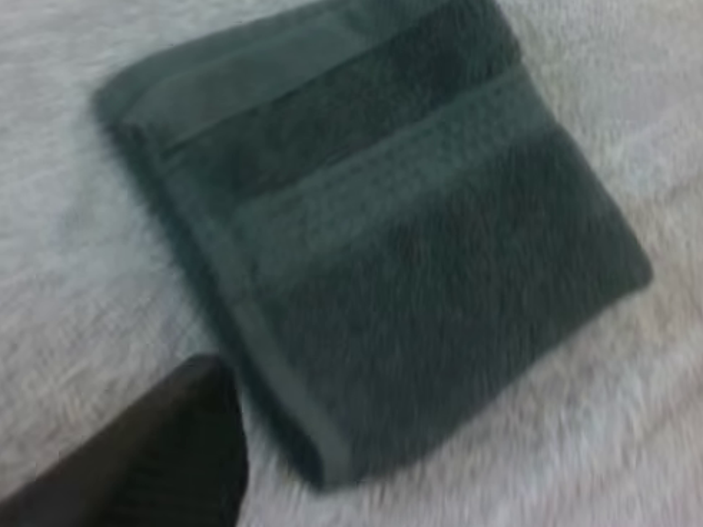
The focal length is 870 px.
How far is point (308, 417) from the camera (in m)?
0.25
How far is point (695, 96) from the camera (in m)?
0.40
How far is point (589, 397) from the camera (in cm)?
30.9
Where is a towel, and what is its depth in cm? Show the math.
Location: (377, 205)
Opposite edges: (272, 17), (491, 400)
Size in pixels = √((491 - 272)² + (400 - 17)²) = 441 px
Real size ≈ 14.4 cm
Distance = focal length × real size / size in pixels = 870 × 14.4 / 441 = 28.4 cm
